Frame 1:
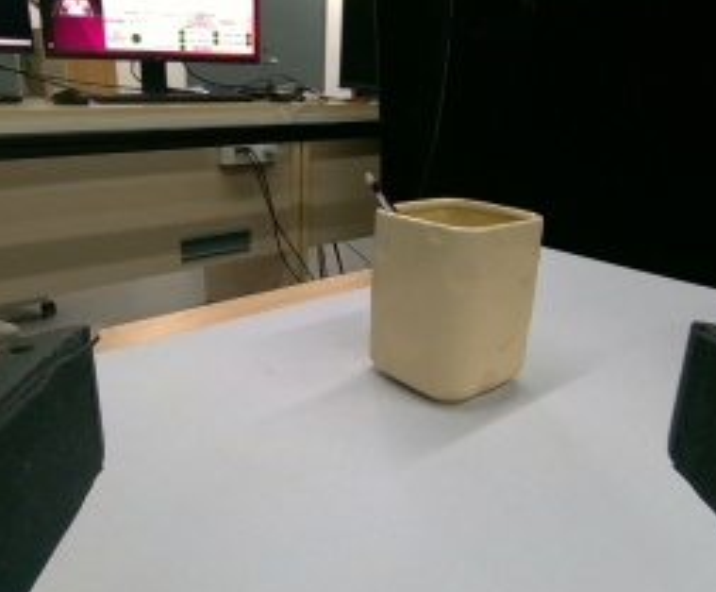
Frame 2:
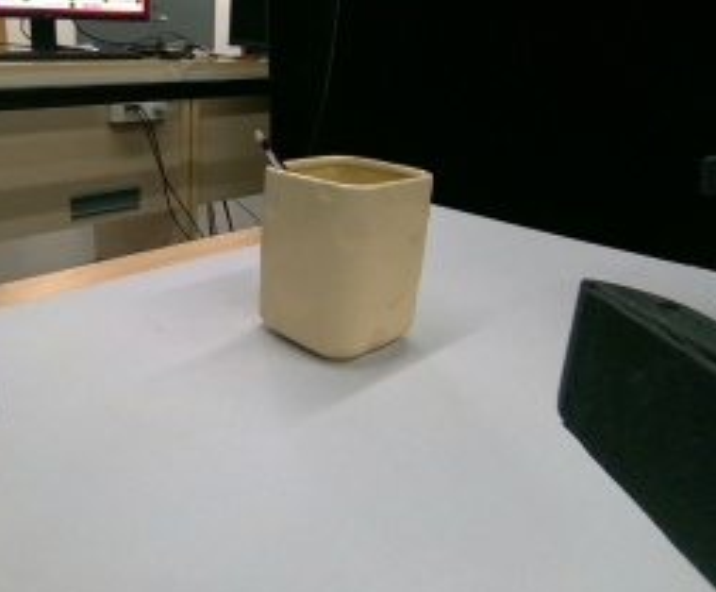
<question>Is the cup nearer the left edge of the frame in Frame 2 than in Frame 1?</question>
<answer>yes</answer>
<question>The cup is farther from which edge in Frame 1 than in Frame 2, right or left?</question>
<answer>left</answer>
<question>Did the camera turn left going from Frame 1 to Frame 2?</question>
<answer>no</answer>
